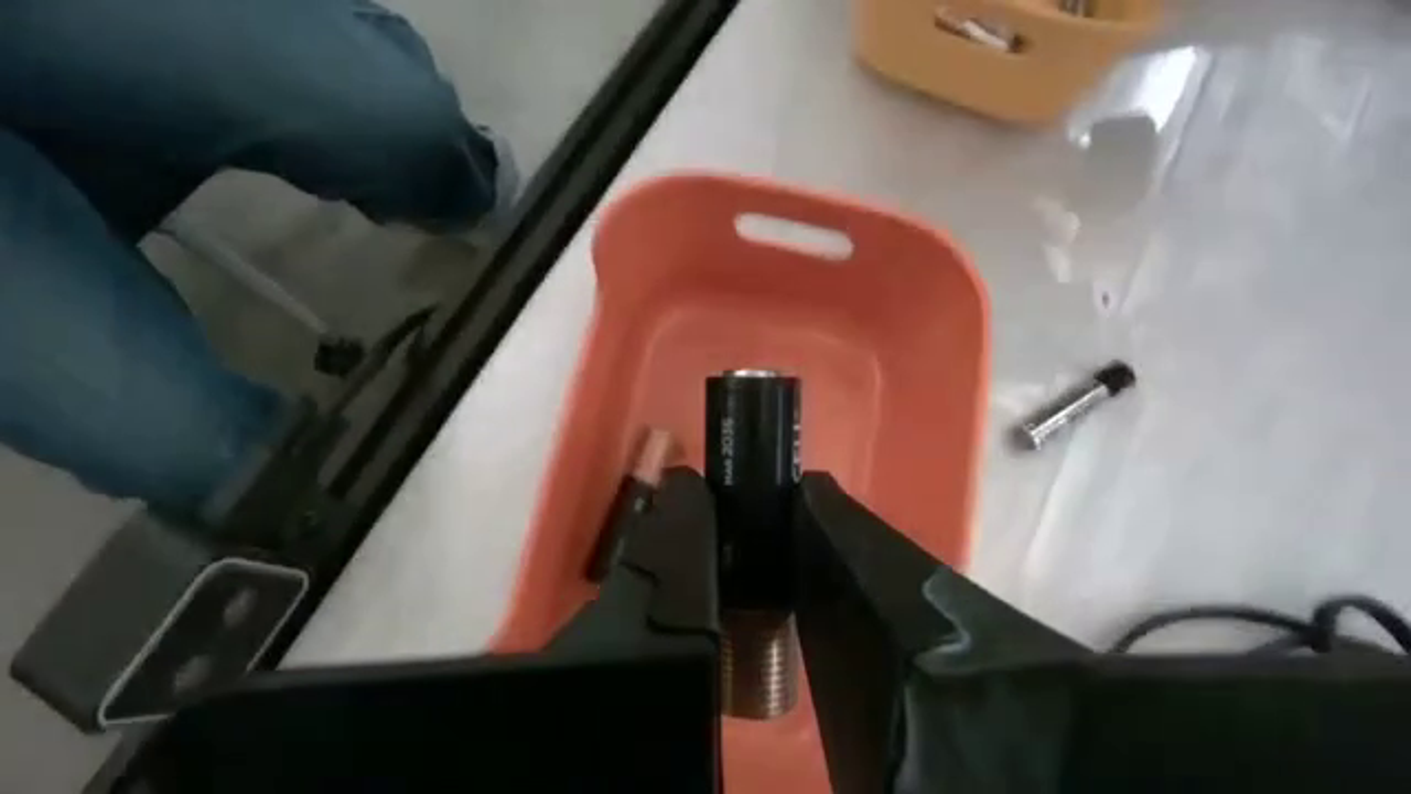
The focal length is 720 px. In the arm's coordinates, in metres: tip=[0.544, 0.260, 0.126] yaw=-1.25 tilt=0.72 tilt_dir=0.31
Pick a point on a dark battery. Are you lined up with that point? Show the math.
Dark battery: at (741, 451)
Spot straight below the gripper: (733, 593)
Gap right in the picture ≈ -0.005 m
Gap up in the picture ≈ 0.006 m
Picture right, in the arm's axes = (cos(yaw), sin(yaw)) = (cos(-1.25), sin(-1.25)) = (0.315, -0.949)
Picture up, in the arm's axes = (-sin(yaw), cos(yaw)) = (0.949, 0.315)
Move = gap right · picture right + gap up · picture up = -0.005 · (0.315, -0.949) + 0.006 · (0.949, 0.315) = (0.004, 0.007) m
Target = tip + move = (0.544, 0.260) + (0.004, 0.007) = (0.548, 0.267) m
Distance to move = √(0.004² + 0.007²) = 0.008 m
Lined up (within 0.02 m)? 0.008 < 0.02, so yes
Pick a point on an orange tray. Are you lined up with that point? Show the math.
Orange tray: at (927, 309)
Spot straight below the gripper: (733, 593)
Gap right in the picture ≈ 0.054 m
Gap up in the picture ≈ 0.074 m
Picture right, in the arm's axes = (cos(yaw), sin(yaw)) = (cos(-1.25), sin(-1.25)) = (0.315, -0.949)
Picture up, in the arm's axes = (-sin(yaw), cos(yaw)) = (0.949, 0.315)
Move = gap right · picture right + gap up · picture up = 0.054 · (0.315, -0.949) + 0.074 · (0.949, 0.315) = (0.087, -0.028) m
Target = tip + move = (0.544, 0.260) + (0.087, -0.028) = (0.631, 0.232) m
Distance to move = √(0.087² + (-0.028)²) = 0.091 m
Lined up (within 0.02 m)? 0.091 ≥ 0.02, so no
